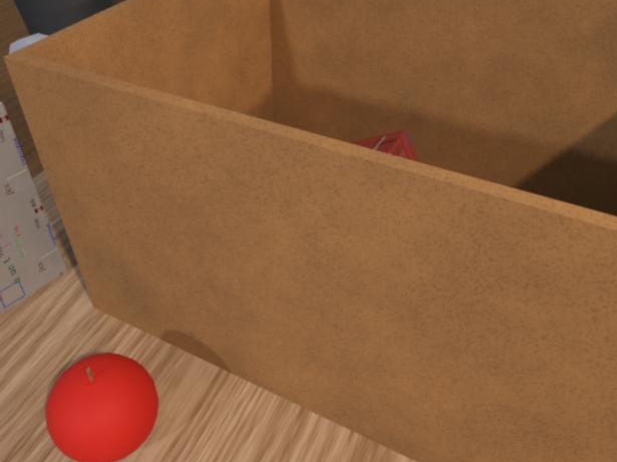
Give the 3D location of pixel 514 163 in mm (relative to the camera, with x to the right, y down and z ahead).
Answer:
(194, -63, 532)

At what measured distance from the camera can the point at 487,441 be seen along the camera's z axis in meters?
0.320

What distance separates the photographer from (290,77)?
590mm

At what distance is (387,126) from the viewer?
22.48 inches

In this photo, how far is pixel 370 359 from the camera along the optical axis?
32.5cm

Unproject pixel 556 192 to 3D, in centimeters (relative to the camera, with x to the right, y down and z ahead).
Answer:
(23.2, -3.6, 53.0)

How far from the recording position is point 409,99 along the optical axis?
1.778 feet

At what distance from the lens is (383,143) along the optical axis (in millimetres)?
479

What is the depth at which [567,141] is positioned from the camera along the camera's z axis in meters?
0.497

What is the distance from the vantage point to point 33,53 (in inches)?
12.78

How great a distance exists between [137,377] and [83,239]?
11.5cm

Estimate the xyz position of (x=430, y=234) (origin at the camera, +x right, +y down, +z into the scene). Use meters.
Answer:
(0.054, 0.001, 0.250)

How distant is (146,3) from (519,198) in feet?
0.998

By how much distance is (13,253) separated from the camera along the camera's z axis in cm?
43.9
